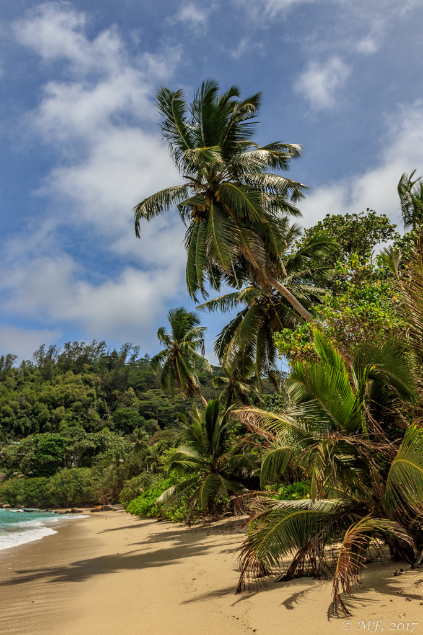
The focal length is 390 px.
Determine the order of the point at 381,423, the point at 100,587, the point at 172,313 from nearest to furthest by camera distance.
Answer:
the point at 381,423
the point at 100,587
the point at 172,313

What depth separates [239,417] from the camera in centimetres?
575

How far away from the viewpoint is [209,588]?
6090 mm

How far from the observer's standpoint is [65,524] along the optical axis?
27219 mm

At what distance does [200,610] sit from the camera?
16.1 feet

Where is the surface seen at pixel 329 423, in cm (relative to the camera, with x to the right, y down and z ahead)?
(154, 139, 513)

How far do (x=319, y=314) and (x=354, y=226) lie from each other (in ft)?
17.9

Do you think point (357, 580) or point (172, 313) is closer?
point (357, 580)

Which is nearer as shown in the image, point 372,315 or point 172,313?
point 372,315

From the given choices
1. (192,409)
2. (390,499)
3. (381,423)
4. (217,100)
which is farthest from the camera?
(192,409)

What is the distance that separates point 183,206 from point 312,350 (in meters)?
6.46

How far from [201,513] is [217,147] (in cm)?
1401

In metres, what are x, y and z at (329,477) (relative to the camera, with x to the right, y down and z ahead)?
(1.54, 2.09, 5.13)

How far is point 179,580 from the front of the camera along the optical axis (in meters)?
7.10

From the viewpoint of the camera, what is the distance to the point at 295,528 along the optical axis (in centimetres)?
508

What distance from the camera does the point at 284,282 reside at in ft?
44.6

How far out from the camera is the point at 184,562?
8875mm

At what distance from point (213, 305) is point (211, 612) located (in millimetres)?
10933

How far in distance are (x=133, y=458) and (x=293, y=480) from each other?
2903 centimetres

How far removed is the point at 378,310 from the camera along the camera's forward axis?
732cm

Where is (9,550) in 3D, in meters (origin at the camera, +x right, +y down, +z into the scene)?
(-7.37, 8.52, 14.38)

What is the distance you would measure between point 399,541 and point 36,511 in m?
49.3

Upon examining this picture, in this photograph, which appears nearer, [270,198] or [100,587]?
[100,587]
